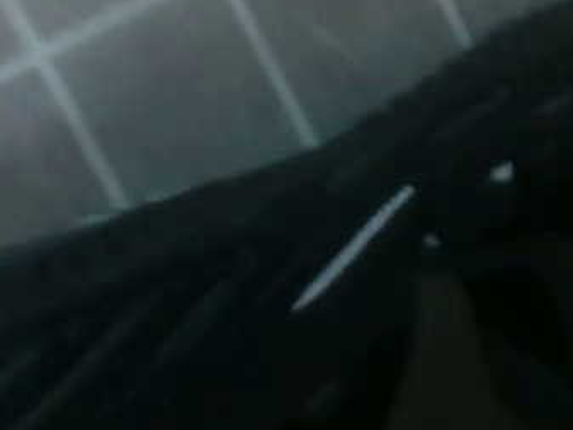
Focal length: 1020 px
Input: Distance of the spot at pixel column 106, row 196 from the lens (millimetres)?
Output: about 196 millimeters
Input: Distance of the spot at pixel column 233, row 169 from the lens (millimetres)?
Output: about 201 millimeters
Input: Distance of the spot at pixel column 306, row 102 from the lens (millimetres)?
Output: about 204 millimeters
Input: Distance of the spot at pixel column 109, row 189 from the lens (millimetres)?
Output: about 196 millimeters
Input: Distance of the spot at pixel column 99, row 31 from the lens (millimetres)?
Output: about 194 millimeters
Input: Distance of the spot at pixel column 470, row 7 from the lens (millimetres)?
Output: about 210 millimeters
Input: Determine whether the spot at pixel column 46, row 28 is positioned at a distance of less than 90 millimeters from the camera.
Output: no
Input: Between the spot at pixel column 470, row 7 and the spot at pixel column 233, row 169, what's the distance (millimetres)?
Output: about 60 millimeters
